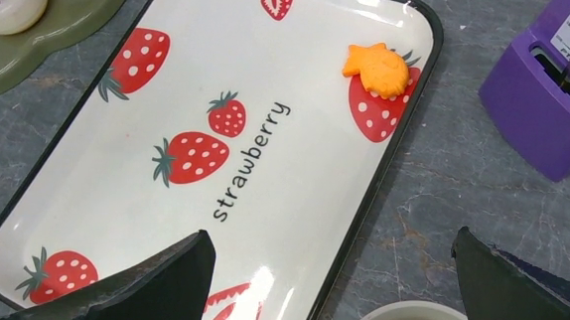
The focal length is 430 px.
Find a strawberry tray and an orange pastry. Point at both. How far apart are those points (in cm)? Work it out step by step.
Strawberry tray: pixel (223, 138), depth ≈ 35.0 cm
Orange pastry: pixel (372, 62), depth ≈ 33.6 cm
Difference in the image plane ≈ 13.4 cm
Depth difference = 35.0 − 33.6 = 1.4 cm
Straight-line distance = √(difference in the image plane² + depth difference²) = √(13.4² + 1.4²) = 13.5 cm
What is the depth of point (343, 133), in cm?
33.8
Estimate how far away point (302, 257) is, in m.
0.31
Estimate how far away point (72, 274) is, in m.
0.33
